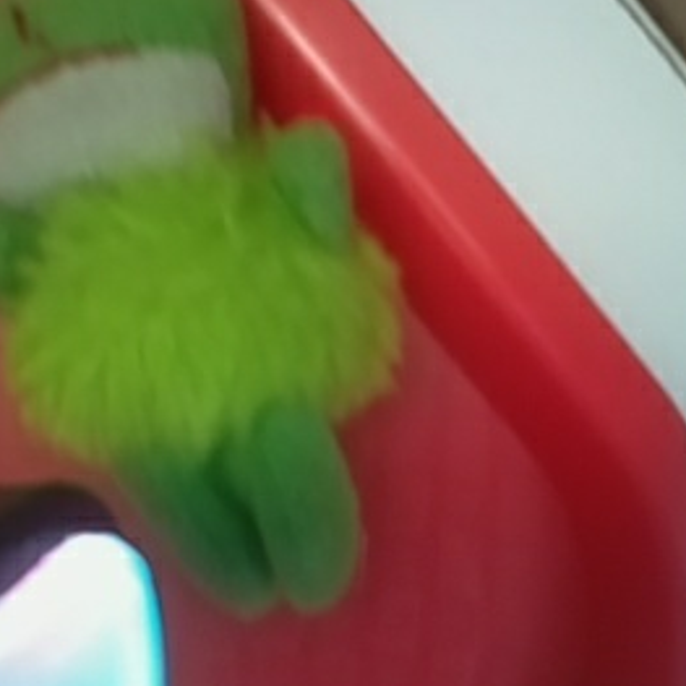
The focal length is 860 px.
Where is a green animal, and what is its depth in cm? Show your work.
Position in the image: (178, 264)
Edges: (11, 376), (349, 201)
Span in the image = sqrt((349 - 11)**2 + (376 - 201)**2) = 381 px
Real span ~ 3.9 cm
Depth = focal length * real span / span in the image = 860 * 3.9 / 381 = 8.8 cm
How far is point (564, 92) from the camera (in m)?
0.14
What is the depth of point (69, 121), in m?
0.09
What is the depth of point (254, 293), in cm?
8.7
